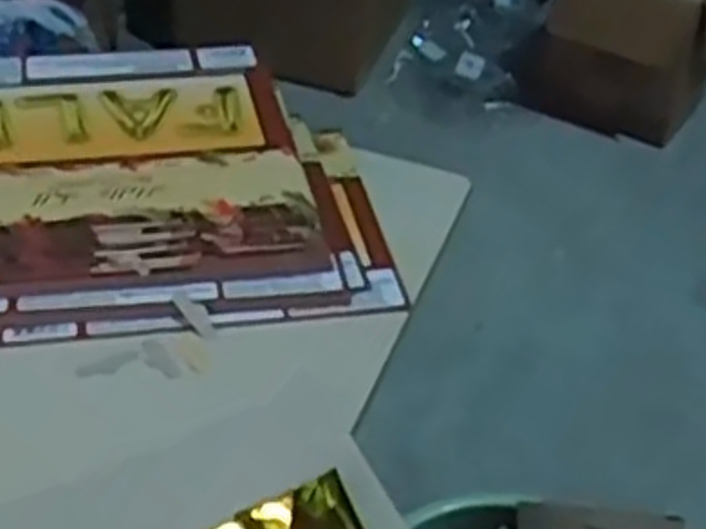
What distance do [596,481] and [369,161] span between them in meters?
1.268

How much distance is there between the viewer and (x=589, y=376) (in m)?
1.718

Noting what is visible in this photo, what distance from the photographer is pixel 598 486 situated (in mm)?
1767

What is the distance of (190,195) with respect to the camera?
530 millimetres

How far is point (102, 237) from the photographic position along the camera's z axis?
50.8 centimetres

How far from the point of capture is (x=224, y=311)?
51.5 cm

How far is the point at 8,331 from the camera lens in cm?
49.8

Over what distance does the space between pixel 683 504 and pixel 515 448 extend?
30.5cm

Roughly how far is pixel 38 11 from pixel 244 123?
841mm

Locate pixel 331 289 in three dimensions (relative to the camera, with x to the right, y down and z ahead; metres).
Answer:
(-0.010, 0.012, 0.531)

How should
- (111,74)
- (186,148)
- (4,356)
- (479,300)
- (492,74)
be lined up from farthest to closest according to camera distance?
1. (492,74)
2. (479,300)
3. (111,74)
4. (186,148)
5. (4,356)

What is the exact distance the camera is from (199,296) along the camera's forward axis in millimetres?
516

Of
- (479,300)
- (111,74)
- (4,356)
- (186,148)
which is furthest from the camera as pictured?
(479,300)

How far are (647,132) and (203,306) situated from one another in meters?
1.840

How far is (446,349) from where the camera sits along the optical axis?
167.6cm

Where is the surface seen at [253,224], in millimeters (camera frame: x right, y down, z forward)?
(-47, -19, 523)

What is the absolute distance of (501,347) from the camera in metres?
1.682

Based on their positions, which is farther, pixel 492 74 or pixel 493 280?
pixel 492 74

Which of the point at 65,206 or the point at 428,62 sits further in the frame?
the point at 428,62

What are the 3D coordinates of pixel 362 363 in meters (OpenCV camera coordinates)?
(0.004, 0.043, 0.476)

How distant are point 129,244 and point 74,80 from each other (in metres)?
0.138

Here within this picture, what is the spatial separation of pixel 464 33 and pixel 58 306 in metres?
1.697

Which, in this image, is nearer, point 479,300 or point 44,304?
point 44,304
